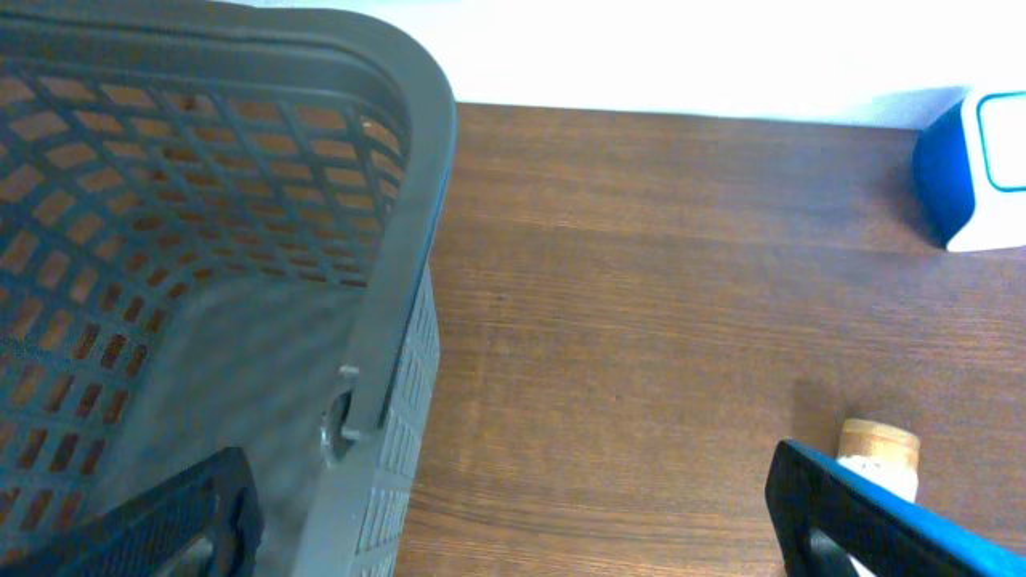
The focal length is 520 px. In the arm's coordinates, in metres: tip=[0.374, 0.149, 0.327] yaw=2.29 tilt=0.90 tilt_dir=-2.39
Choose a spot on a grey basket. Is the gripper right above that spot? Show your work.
Grey basket: pixel (230, 133)
Going straight down, the gripper lands at: (532, 520)
Gap right in the image ≈ -0.174 m
Gap up in the image ≈ 0.203 m
Image right, in the arm's axes = (cos(yaw), sin(yaw)) = (cos(2.29), sin(2.29)) = (-0.659, 0.752)
Image up, in the arm's axes = (-sin(yaw), cos(yaw)) = (-0.752, -0.659)
Move = gap right · image right + gap up · image up = -0.174 · (-0.659, 0.752) + 0.203 · (-0.752, -0.659) = (-0.038, -0.265) m
Goal = tip + move = (0.374, 0.149) + (-0.038, -0.265) = (0.336, -0.116) m
Distance to move = √((-0.038)² + (-0.265)²) = 0.268 m
Lined up (within 0.02 m)? 0.268 ≥ 0.02, so no
